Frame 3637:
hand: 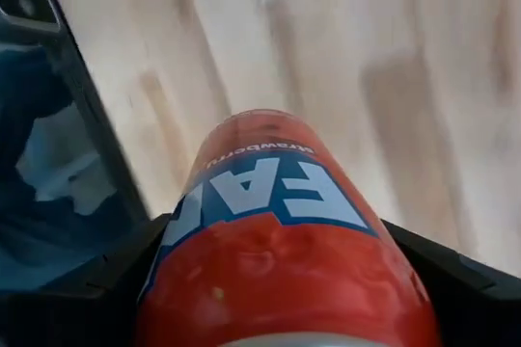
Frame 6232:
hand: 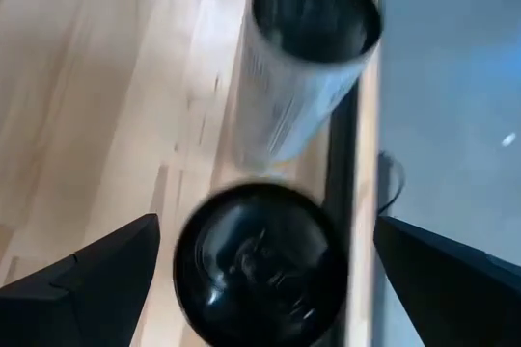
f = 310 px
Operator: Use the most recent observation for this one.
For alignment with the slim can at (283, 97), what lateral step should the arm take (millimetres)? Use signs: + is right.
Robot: 6
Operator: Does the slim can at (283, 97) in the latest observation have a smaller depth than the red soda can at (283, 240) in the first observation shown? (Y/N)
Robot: N
